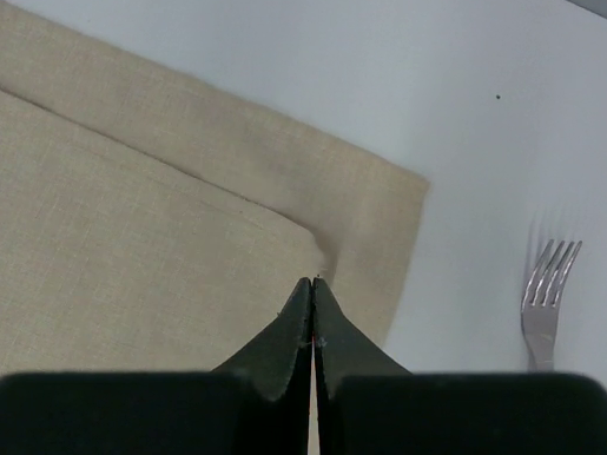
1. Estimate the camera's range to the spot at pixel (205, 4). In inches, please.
About 10.2 in
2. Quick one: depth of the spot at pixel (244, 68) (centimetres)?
About 26.2 cm
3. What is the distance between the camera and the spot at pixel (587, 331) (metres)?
About 0.284 m
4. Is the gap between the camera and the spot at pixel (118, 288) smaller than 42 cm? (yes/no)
Yes
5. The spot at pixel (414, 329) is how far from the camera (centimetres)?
About 26.9 cm
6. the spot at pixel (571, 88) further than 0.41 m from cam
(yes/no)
No
